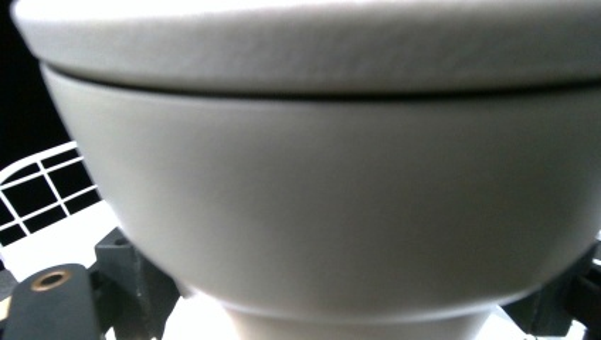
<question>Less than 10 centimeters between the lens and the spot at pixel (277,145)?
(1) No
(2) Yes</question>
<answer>2</answer>
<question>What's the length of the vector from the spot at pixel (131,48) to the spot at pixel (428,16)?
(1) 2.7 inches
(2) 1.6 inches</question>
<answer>2</answer>
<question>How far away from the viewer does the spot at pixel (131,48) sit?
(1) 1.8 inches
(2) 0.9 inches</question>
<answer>1</answer>
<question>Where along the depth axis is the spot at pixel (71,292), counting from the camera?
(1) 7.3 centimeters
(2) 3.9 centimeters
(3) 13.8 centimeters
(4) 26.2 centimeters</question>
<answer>1</answer>
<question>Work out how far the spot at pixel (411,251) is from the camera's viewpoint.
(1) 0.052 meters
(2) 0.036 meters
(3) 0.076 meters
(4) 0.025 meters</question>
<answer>1</answer>
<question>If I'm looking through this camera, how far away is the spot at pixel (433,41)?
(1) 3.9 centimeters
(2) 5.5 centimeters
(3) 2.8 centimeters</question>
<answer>1</answer>
